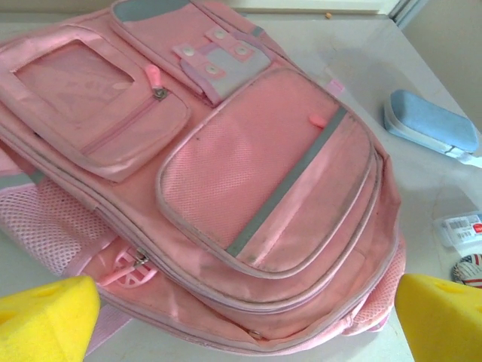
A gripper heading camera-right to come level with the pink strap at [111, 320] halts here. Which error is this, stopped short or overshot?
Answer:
overshot
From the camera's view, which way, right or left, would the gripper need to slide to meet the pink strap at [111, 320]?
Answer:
left
